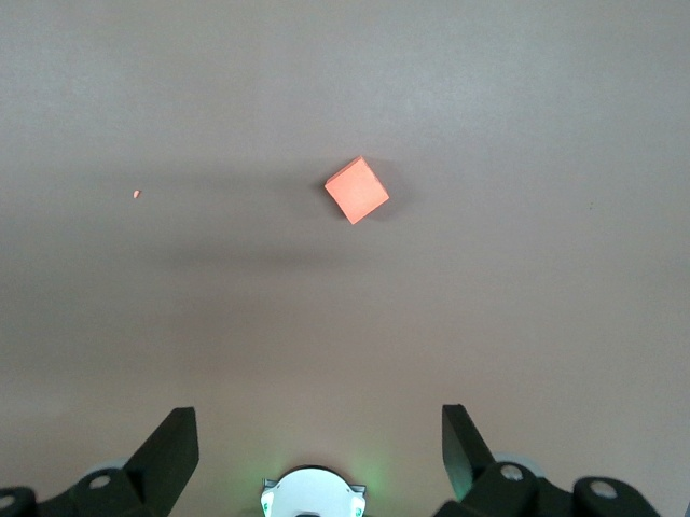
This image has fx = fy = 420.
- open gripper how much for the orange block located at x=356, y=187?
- ~6.1 cm
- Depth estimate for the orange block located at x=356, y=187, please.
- ~54.0 cm
